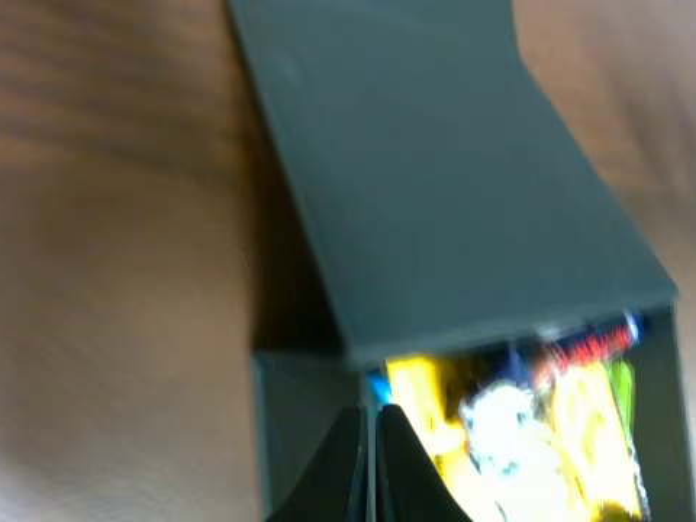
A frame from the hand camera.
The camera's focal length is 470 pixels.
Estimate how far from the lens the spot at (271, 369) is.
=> 20 cm.
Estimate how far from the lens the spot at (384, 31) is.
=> 25 cm.
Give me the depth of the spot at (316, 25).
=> 23 cm.
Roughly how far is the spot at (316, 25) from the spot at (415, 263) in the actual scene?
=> 13 cm.
